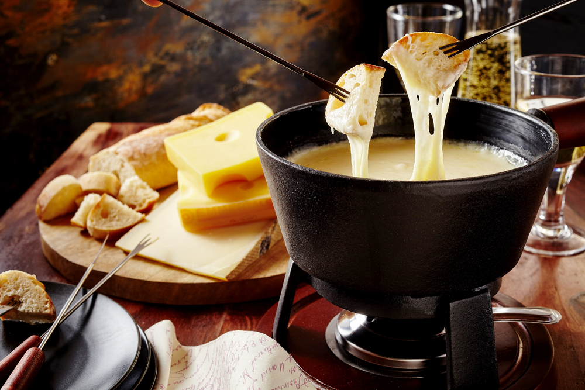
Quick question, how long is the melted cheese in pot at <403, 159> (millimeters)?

168 millimeters

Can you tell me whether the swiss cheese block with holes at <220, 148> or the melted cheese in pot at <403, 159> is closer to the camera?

the melted cheese in pot

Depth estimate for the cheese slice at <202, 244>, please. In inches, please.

28.0 inches

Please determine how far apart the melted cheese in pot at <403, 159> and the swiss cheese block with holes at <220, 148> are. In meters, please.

0.262 meters

